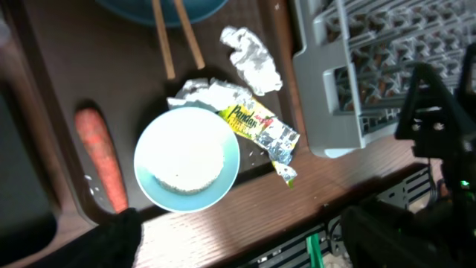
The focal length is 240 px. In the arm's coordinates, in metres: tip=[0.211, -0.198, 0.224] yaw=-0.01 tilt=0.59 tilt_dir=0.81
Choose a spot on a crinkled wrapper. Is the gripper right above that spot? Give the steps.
Crinkled wrapper: pixel (259, 130)
Where the gripper would land: (164, 155)
Gap right in the image ≈ 0.130 m
Gap up in the image ≈ 0.029 m
Image right, in the arm's axes = (cos(yaw), sin(yaw)) = (cos(-0.01), sin(-0.01)) = (1.000, -0.010)
Image up, in the arm's axes = (-sin(yaw), cos(yaw)) = (0.010, 1.000)
Move = gap right * image right + gap up * image up = 0.130 * (1.000, -0.010) + 0.029 * (0.010, 1.000) = (0.130, 0.028) m
Target = tip + move = (0.211, -0.198) + (0.130, 0.028) = (0.341, -0.170) m
Length of the move = sqrt(0.130^2 + 0.028^2) = 0.133 m
Lined up (within 0.02 m)? 0.133 >= 0.02, so no
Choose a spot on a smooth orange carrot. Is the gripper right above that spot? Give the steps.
Smooth orange carrot: pixel (100, 155)
Where the gripper would land: (164, 155)
Gap right in the image ≈ -0.067 m
Gap up in the image ≈ 0.003 m
Image right, in the arm's axes = (cos(yaw), sin(yaw)) = (cos(-0.01), sin(-0.01)) = (1.000, -0.010)
Image up, in the arm's axes = (-sin(yaw), cos(yaw)) = (0.010, 1.000)
Move = gap right * image right + gap up * image up = -0.067 * (1.000, -0.010) + 0.003 * (0.010, 1.000) = (-0.067, 0.004) m
Target = tip + move = (0.211, -0.198) + (-0.067, 0.004) = (0.144, -0.194) m
Length of the move = sqrt((-0.067)^2 + 0.004^2) = 0.067 m
Lined up (within 0.02 m)? 0.067 >= 0.02, so no
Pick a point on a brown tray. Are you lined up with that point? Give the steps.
Brown tray: pixel (74, 60)
Where the gripper would land: (164, 155)
Gap right in the image ≈ -0.093 m
Gap up in the image ≈ 0.106 m
Image right, in the arm's axes = (cos(yaw), sin(yaw)) = (cos(-0.01), sin(-0.01)) = (1.000, -0.010)
Image up, in the arm's axes = (-sin(yaw), cos(yaw)) = (0.010, 1.000)
Move = gap right * image right + gap up * image up = -0.093 * (1.000, -0.010) + 0.106 * (0.010, 1.000) = (-0.092, 0.107) m
Target = tip + move = (0.211, -0.198) + (-0.092, 0.107) = (0.119, -0.091) m
Length of the move = sqrt((-0.092)^2 + 0.107^2) = 0.141 m
Lined up (within 0.02 m)? 0.141 >= 0.02, so no
